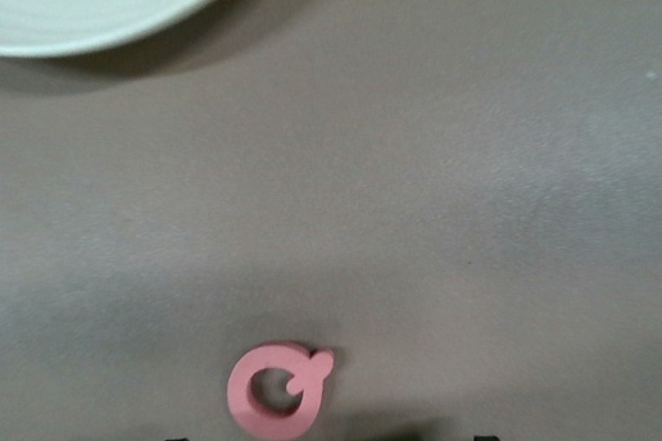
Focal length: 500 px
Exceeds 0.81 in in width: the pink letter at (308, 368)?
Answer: Yep
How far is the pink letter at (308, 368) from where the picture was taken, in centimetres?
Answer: Approximately 16.7 cm
